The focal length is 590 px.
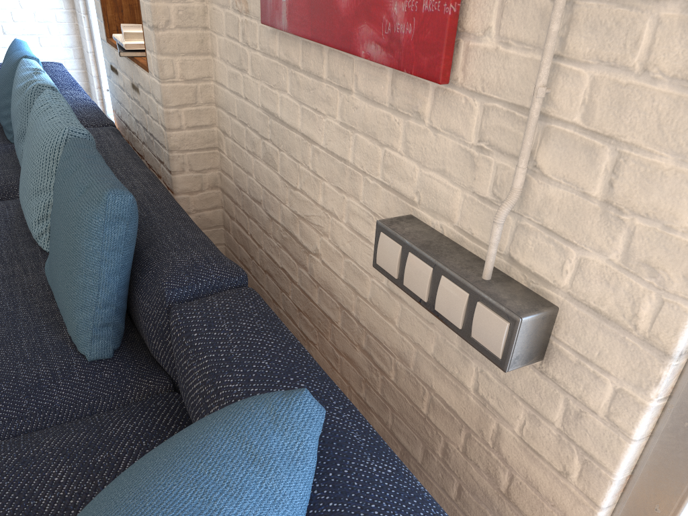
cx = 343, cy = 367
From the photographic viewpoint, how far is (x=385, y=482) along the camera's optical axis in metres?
0.88

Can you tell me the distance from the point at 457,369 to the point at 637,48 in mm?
617

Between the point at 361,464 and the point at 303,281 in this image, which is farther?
the point at 303,281

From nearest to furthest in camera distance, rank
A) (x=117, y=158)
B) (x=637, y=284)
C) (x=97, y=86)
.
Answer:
1. (x=637, y=284)
2. (x=117, y=158)
3. (x=97, y=86)

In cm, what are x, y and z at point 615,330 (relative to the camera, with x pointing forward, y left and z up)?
(81, -38, 5)

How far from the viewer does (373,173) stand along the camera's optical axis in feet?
4.08

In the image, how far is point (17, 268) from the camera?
5.86 ft

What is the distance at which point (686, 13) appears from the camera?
24.8 inches

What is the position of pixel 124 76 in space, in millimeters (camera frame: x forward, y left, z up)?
(2313, 866, 1146)

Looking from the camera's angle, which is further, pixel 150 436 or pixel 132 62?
pixel 132 62

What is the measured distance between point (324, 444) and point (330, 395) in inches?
5.3

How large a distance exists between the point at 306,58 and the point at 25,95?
4.97 feet

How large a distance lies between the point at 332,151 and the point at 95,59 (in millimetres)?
3397

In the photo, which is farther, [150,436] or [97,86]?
[97,86]

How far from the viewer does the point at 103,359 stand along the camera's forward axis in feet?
4.76

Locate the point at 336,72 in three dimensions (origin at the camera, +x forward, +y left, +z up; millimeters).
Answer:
(1274, 17, 640)

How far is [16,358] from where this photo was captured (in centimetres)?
142

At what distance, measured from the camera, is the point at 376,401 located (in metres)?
1.50

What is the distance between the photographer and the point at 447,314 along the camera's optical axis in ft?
3.28

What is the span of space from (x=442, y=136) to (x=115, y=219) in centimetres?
74

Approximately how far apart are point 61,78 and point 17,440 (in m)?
2.44

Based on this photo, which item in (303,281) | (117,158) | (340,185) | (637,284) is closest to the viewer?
(637,284)

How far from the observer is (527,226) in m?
0.90
